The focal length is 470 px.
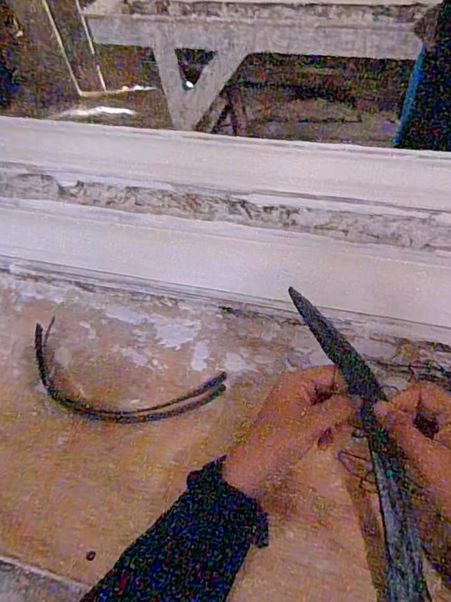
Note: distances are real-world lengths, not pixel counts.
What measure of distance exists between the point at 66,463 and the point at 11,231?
0.356 metres

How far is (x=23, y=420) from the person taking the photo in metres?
0.511

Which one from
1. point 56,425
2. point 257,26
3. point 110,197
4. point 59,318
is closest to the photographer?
point 56,425

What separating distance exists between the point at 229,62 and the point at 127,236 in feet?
3.504

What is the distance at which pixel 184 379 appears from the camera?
20.34 inches

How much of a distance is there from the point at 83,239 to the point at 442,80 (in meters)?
0.875

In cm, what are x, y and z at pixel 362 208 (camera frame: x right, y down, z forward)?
(18.3, -12.4, 60.4)

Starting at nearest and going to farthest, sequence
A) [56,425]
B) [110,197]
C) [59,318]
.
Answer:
[56,425]
[59,318]
[110,197]

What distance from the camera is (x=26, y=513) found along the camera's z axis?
1.520ft

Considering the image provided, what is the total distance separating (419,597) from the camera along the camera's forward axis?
358 mm

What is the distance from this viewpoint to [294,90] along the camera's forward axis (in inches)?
57.96

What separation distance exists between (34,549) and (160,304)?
0.898ft

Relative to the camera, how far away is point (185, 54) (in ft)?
4.772

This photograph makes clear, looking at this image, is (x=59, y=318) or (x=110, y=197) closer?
(x=59, y=318)

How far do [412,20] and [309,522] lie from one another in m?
1.276

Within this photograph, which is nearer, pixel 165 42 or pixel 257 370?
pixel 257 370

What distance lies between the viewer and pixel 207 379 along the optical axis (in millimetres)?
512

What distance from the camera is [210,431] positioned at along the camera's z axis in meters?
0.472

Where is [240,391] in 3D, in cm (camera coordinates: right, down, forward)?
(1.7, 9.4, 49.5)

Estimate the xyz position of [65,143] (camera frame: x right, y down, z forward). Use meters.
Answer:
(-0.239, -0.239, 0.718)

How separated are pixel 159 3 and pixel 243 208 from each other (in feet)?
3.436

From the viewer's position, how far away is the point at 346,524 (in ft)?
1.313

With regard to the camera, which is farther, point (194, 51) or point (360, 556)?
point (194, 51)
